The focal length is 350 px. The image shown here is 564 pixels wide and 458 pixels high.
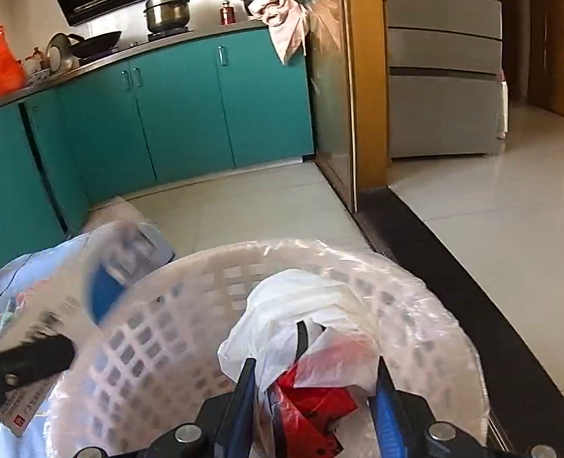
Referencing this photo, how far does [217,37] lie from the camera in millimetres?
1451

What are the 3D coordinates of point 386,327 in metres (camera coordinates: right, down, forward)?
(0.083, 0.077, 0.256)

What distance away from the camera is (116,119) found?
1557mm

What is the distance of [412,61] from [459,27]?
0.339 metres

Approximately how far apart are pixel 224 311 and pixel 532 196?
1654 millimetres

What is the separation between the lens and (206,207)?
5.055 feet

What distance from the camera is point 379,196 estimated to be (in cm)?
139.2

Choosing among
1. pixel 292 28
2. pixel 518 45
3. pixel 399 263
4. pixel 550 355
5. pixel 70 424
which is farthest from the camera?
pixel 518 45

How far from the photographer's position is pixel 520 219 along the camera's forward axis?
119.5 centimetres

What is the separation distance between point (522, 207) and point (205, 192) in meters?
1.502

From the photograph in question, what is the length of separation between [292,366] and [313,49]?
165.0cm

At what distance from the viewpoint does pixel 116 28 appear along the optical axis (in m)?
1.701

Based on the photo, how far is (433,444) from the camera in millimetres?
62

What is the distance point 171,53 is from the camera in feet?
4.773

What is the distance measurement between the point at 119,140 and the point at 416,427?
6.055ft

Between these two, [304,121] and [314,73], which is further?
[304,121]

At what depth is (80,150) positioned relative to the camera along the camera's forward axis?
1585 mm

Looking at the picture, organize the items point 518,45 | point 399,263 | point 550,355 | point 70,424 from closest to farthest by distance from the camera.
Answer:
point 70,424
point 550,355
point 399,263
point 518,45

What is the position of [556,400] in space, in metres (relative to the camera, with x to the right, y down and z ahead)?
(0.580, 0.345, 0.493)

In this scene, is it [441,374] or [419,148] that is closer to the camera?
[441,374]

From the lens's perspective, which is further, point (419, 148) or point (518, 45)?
point (518, 45)

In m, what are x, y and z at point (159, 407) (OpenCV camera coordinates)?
(-0.115, 0.154, 0.268)

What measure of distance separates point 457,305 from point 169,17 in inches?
72.15
